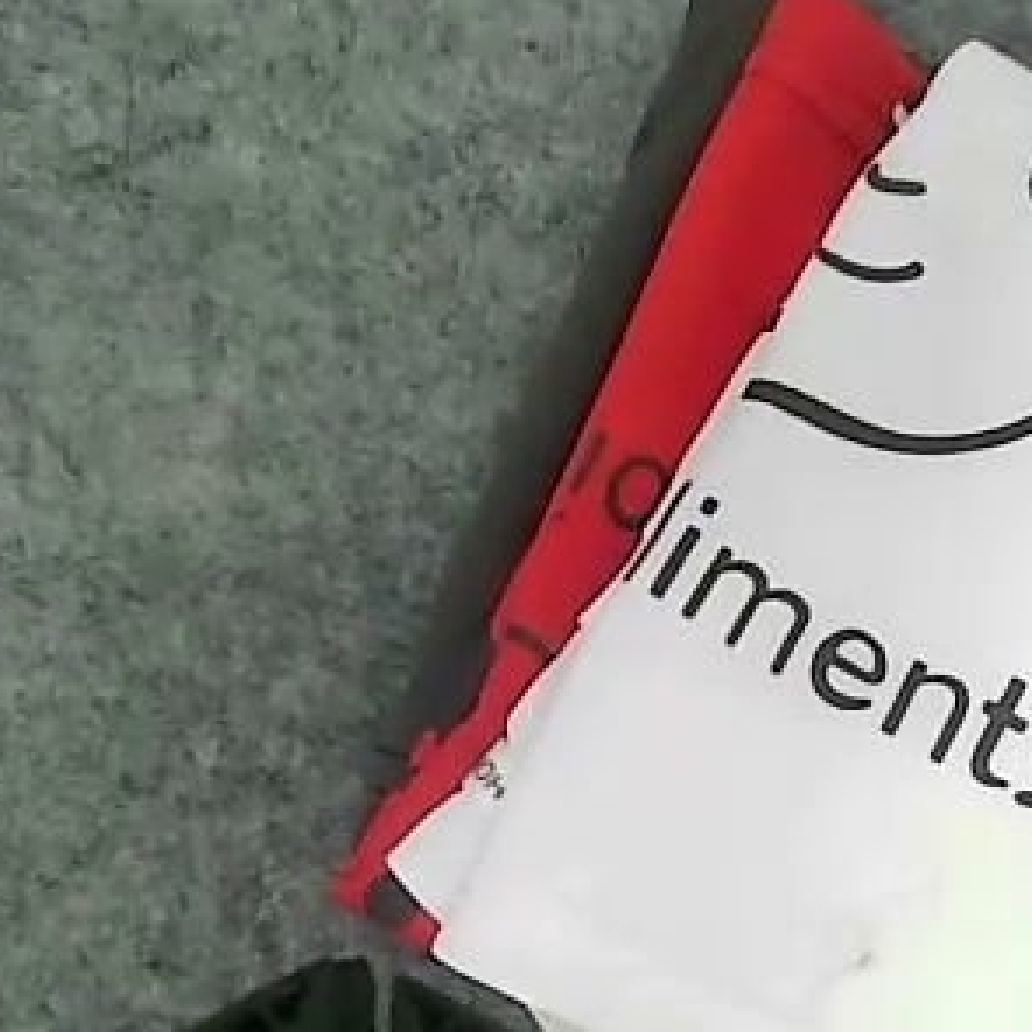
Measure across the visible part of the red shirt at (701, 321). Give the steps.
Real size: about 13.9 cm
Endpoints: (465, 779), (864, 9)
Size in pixels = sqrt((864 - 465)^2 + (779 - 9)^2) = 867 px
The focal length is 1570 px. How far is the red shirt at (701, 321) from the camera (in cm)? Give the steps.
Distance = focal length * real size / size in pixels = 1570 * 13.9 / 867 = 25.2 cm
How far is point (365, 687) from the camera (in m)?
0.28
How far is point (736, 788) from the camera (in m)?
0.24
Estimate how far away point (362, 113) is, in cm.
27.1
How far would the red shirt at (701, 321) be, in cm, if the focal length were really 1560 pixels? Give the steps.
Distance = focal length * real size / size in pixels = 1560 * 13.9 / 867 = 25.0 cm
